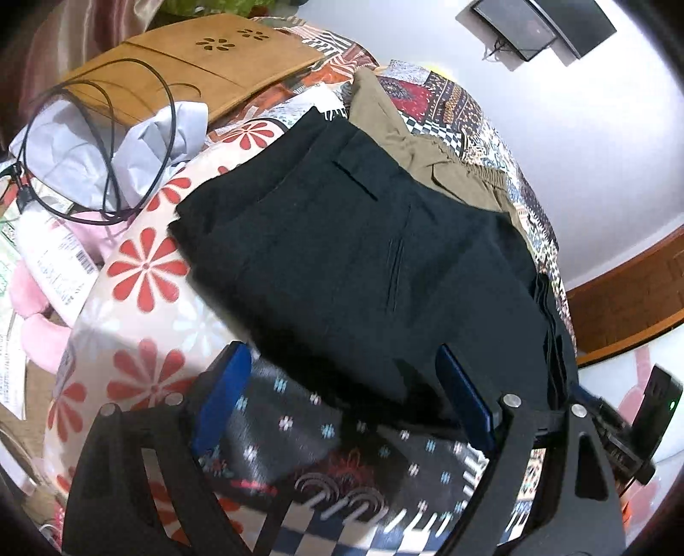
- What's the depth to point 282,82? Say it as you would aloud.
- sixteen inches
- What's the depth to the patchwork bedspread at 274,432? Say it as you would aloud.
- four inches
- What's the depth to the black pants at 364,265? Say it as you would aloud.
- six inches
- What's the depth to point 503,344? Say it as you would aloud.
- seven inches
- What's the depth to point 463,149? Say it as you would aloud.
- seventeen inches
